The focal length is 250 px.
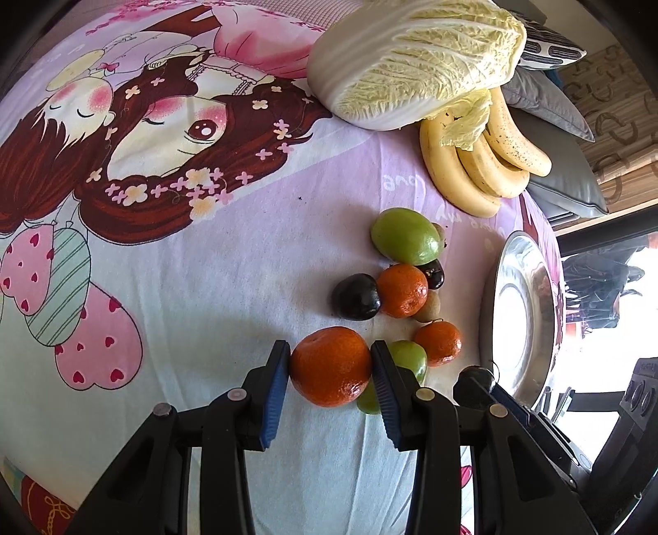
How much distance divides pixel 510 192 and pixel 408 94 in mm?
172

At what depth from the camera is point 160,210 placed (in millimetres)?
122

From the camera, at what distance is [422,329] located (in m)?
0.18

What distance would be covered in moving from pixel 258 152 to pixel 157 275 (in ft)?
0.34

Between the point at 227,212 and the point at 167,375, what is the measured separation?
0.10 metres

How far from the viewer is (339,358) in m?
0.11

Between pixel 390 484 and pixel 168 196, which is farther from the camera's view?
pixel 390 484

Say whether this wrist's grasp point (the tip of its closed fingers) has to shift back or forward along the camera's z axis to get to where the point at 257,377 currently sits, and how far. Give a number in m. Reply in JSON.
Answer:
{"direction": "back", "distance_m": 0.037}

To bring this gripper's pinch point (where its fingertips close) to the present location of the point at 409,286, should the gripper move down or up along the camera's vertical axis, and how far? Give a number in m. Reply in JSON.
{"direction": "up", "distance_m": 0.033}

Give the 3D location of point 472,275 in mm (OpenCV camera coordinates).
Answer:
(149, -8, 230)

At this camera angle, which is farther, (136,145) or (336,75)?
(336,75)

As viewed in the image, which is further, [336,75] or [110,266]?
[336,75]

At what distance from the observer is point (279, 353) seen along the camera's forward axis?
0.11 m

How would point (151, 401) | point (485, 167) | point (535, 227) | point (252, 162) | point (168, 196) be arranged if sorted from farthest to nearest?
point (535, 227) > point (485, 167) > point (252, 162) > point (168, 196) > point (151, 401)

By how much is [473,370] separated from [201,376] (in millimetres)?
172

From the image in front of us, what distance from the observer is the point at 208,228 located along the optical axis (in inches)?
5.25

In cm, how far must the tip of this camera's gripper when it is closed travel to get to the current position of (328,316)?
3.0

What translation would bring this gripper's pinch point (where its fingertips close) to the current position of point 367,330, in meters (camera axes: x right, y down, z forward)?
(0.027, -0.002, 0.038)

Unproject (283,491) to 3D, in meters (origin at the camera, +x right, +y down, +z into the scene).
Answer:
(-0.029, 0.137, 0.122)

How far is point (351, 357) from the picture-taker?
108mm

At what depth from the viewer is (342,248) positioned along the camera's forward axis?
16.9cm

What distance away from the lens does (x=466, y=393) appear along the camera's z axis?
0.14 meters

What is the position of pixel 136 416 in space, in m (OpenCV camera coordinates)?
(-0.108, 0.075, 0.096)

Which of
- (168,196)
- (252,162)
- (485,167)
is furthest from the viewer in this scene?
(485,167)

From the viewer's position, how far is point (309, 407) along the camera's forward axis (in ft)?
0.46

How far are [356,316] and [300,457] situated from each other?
0.325 feet
